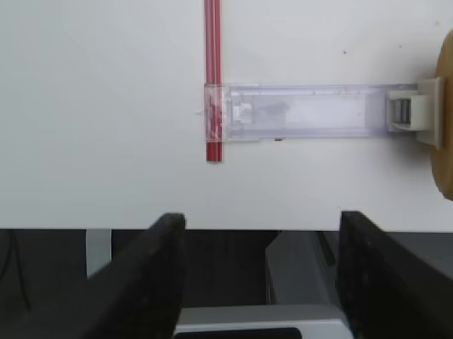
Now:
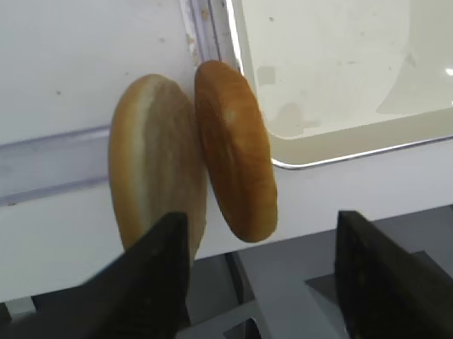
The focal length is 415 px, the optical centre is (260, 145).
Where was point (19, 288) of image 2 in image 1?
[257, 219]
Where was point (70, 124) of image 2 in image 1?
[343, 80]
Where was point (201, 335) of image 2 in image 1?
hidden
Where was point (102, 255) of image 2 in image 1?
[333, 205]
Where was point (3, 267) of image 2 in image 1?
[251, 195]
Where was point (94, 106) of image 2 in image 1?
[367, 69]
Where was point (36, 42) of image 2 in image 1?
[339, 9]
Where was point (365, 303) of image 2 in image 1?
on the gripper
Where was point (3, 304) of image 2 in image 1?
[235, 233]
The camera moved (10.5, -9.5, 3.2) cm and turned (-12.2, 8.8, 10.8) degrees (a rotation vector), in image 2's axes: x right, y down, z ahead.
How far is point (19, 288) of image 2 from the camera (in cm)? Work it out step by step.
In image 1: (257, 219)
Lens distortion: small
Corrected for the turn = (257, 219) rotated by (12.2, -8.8, -10.8) degrees = (199, 136)
Disparity in x = 199 - 19 = 180 px
Pixels from centre = 199 - 260 = -61 px
Depth = (focal length * move right - pixels from centre * move ahead) / disparity = (415 * 10.5 - (-61) * 3.2) / 180 = (4357.5 - (-195.2)) / 180 = 4552.7 / 180 = 25.3 cm
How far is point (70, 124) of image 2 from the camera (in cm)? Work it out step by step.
In image 1: (343, 80)
Lens distortion: small
Corrected for the turn = (343, 80) rotated by (12.2, -8.8, -10.8) degrees = (259, -22)
Disparity in x = 259 - 70 = 189 px
Pixels from centre = 259 - 260 = -1 px
Depth = (focal length * move right - pixels from centre * move ahead) / disparity = (415 * 10.5 - (-1) * 3.2) / 189 = (4357.5 - (-3.2)) / 189 = 4360.7 / 189 = 23.1 cm
